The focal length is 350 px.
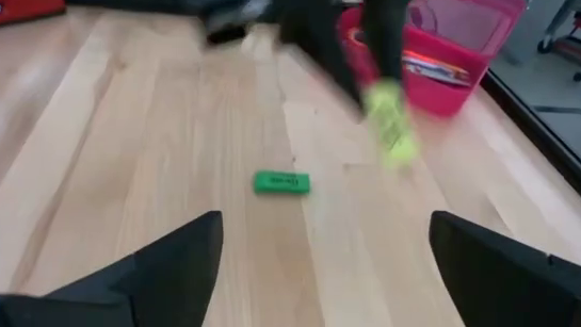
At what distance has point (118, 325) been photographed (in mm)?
55

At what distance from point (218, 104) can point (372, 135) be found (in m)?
0.170

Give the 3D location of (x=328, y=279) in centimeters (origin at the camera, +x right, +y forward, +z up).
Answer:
(2.8, 24.8, -8.4)

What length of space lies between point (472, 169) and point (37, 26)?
54.6 cm

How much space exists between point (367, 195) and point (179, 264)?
254 millimetres

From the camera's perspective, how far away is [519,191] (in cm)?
34.7

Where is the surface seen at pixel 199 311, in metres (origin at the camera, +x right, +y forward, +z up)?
(-0.023, 0.088, -0.038)

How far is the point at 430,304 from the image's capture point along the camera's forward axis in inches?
9.65

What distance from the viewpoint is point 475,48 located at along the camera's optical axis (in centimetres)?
52.1

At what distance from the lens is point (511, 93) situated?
458 millimetres

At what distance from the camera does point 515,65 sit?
264.1cm

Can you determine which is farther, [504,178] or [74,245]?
[504,178]

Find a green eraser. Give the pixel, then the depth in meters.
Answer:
[281, 182], 0.299 meters

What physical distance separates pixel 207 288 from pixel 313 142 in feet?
0.888

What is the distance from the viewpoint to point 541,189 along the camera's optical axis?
0.353m

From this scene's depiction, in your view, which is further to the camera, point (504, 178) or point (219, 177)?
point (504, 178)

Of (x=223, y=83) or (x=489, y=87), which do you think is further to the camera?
(x=489, y=87)

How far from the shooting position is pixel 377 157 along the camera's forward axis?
351 millimetres
